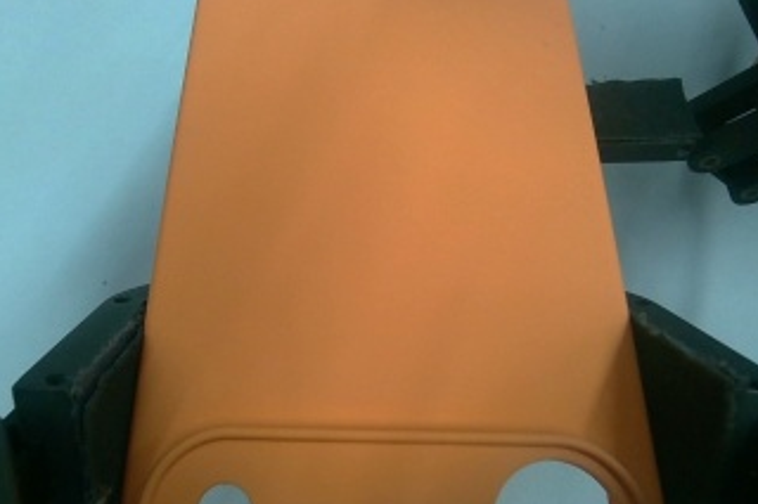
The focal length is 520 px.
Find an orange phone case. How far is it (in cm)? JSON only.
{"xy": [387, 356], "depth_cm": 7.2}
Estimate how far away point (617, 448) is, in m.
0.069
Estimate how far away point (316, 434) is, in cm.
6.8
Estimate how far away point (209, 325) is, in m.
0.073
